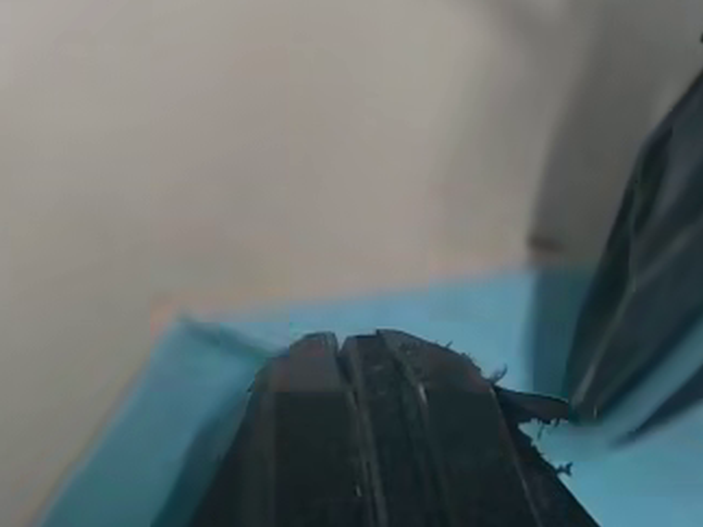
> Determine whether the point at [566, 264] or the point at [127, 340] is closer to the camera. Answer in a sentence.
The closer one is the point at [127, 340].
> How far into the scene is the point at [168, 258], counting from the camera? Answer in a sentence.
I'd say 110 millimeters.
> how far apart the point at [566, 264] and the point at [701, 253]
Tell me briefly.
Best guess: 31 millimeters.
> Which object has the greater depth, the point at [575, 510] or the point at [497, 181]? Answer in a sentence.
The point at [497, 181] is further.
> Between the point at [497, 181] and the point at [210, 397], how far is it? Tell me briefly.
Estimated: 63 millimeters.
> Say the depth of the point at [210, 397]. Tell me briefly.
99 millimeters or so.
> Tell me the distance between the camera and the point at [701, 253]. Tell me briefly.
Estimated at 103 millimeters.
